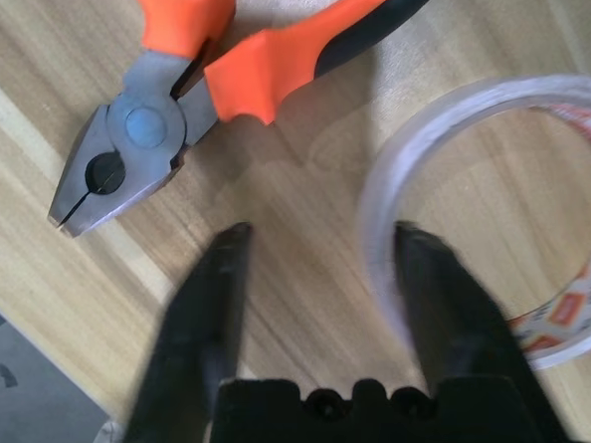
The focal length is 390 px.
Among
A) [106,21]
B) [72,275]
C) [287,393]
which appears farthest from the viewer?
[72,275]

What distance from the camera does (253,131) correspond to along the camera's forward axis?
0.107 meters

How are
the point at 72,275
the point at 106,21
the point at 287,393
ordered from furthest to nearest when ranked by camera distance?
the point at 72,275 → the point at 106,21 → the point at 287,393

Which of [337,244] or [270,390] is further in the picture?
[337,244]

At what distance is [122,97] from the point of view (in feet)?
0.306

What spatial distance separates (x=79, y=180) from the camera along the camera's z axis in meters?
0.099

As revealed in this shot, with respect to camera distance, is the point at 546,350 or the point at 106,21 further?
the point at 546,350

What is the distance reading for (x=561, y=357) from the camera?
12.2cm

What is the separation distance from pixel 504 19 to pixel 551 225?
0.192ft

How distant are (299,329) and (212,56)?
8.3 cm

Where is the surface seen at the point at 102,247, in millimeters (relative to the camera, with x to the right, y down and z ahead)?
(-57, 8, 116)

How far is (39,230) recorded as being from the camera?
114 mm

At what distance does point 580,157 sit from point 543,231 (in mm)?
22

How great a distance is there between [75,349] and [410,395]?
0.110 meters

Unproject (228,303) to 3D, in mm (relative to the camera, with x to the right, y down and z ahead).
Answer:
(-15, 18, 89)

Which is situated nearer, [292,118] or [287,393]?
[287,393]

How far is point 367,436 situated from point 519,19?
0.102 metres

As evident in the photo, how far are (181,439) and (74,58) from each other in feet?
0.309

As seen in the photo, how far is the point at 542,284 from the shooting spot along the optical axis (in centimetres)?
12.0

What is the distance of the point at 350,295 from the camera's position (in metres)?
0.121

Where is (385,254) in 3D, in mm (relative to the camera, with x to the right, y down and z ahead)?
(26, 10, 116)

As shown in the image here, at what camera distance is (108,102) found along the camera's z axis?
0.344 ft

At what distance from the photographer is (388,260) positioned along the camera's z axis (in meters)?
0.117
